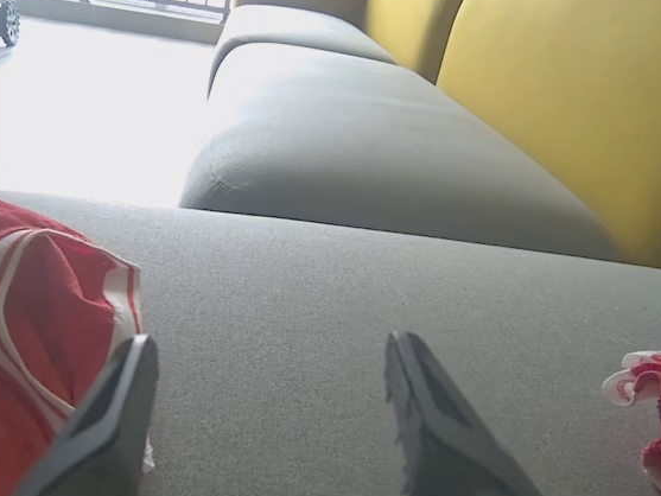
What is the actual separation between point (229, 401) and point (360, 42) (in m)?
1.75

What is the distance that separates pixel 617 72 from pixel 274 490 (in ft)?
2.84

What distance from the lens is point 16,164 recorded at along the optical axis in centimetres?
143.4

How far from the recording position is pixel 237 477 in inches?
9.82

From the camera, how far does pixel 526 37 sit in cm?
119.0

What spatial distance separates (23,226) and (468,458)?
294mm

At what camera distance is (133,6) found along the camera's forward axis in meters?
3.46

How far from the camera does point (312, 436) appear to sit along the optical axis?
27.9 cm

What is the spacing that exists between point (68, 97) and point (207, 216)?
1.81m

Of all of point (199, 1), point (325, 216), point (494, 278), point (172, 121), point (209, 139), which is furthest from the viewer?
point (199, 1)

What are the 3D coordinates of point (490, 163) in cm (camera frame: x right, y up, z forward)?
(22.5, 12.1, 86.1)

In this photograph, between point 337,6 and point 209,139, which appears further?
point 337,6

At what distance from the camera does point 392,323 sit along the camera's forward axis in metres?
0.37

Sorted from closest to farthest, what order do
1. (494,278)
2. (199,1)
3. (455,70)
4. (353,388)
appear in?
(353,388) < (494,278) < (455,70) < (199,1)

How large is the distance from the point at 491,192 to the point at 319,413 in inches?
21.22

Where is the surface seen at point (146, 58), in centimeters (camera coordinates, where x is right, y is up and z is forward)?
(-90.1, 92.9, 277.5)

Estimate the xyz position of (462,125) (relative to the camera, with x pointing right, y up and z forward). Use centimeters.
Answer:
(22.2, 21.0, 103.0)

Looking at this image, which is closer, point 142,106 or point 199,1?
point 142,106

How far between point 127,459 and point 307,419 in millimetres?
216

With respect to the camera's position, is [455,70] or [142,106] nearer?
[455,70]

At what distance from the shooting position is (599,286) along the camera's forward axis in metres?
0.49

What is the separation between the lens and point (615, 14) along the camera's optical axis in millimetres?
937

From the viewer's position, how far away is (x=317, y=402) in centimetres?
29.8
